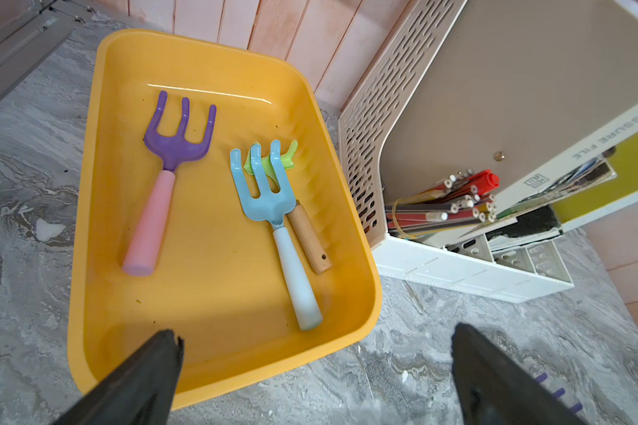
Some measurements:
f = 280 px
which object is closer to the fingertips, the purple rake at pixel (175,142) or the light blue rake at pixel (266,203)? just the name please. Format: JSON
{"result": "light blue rake"}
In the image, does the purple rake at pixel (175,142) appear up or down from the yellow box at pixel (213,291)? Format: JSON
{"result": "up"}
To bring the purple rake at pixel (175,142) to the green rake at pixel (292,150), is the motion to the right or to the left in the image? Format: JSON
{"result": "right"}
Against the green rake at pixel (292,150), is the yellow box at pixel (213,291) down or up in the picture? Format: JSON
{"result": "down"}
